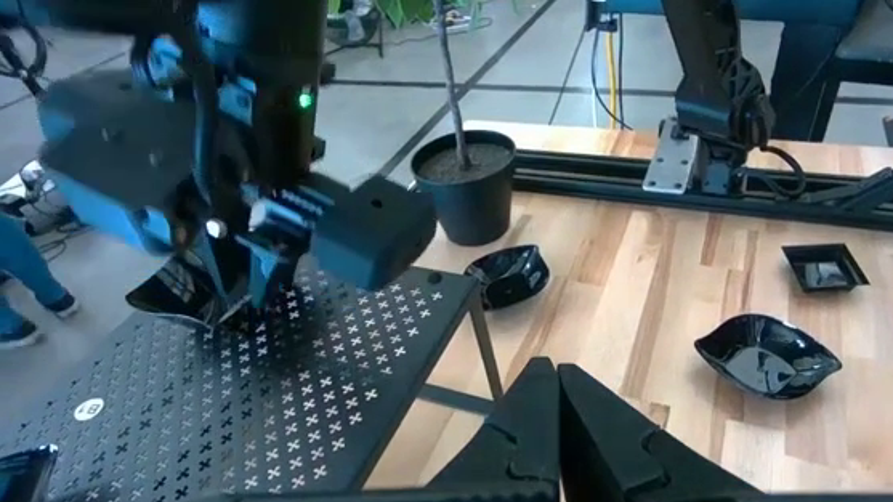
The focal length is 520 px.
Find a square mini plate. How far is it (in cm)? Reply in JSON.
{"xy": [824, 267], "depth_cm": 50.7}
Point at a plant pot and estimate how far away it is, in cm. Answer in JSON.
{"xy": [472, 193], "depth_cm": 56.0}
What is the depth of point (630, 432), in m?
0.074
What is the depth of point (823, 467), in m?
0.377
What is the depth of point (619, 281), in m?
0.545
